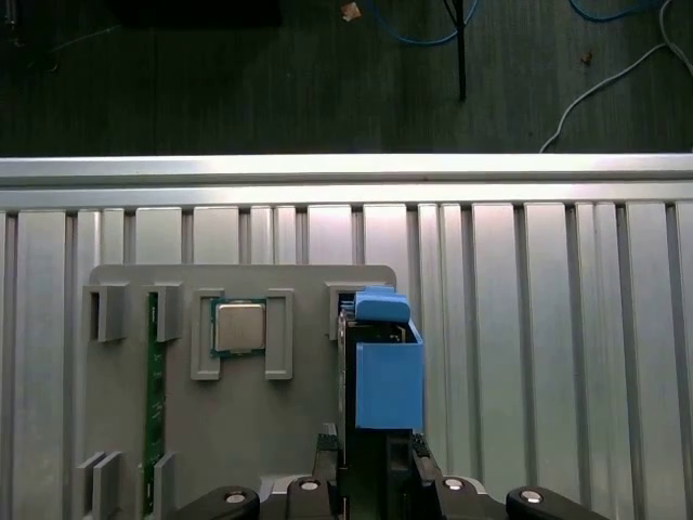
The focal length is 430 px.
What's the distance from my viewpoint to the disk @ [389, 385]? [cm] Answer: approximately 11.9 centimetres
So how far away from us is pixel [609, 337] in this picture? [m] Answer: approximately 0.310 metres
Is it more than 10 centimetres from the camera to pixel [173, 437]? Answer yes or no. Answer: yes
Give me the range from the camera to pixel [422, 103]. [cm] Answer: approximately 115.8 centimetres
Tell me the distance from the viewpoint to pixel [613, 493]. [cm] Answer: approximately 30.3 centimetres
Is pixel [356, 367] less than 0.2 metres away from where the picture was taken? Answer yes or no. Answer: yes
